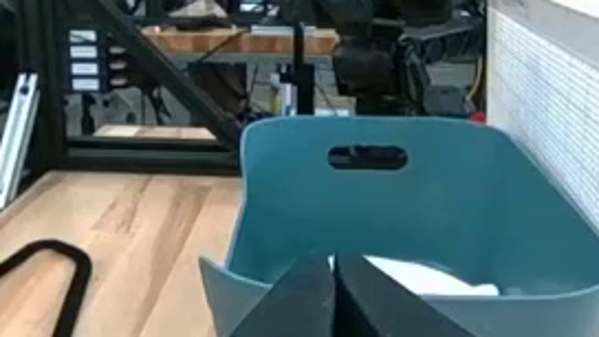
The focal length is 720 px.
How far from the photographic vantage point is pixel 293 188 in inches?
21.41

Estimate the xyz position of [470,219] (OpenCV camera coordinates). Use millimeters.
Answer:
(124, 37, 526)

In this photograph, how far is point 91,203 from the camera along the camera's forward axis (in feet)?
2.238

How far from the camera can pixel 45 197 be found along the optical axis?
2.302 feet

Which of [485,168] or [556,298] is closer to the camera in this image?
[556,298]

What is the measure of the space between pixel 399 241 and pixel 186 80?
1.024 feet

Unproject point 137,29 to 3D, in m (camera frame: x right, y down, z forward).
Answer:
(-0.169, -0.144, 0.744)

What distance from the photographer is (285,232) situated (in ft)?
1.793

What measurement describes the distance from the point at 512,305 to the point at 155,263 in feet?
1.147

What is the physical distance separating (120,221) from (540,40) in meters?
0.388

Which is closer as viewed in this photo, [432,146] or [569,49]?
[569,49]

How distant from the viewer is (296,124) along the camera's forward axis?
534 millimetres

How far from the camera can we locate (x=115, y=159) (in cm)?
77.7

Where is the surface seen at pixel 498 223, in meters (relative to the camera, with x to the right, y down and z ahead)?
(0.135, 0.038, 0.494)

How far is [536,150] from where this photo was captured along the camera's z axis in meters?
0.454

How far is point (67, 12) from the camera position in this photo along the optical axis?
732 mm

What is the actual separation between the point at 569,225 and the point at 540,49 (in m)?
0.122

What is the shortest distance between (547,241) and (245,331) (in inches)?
13.94

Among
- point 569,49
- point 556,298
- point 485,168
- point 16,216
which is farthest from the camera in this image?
point 16,216

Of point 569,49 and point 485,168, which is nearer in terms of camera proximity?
point 569,49

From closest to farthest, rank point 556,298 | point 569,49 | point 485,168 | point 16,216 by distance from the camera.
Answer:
1. point 556,298
2. point 569,49
3. point 485,168
4. point 16,216

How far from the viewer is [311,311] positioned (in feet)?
0.275
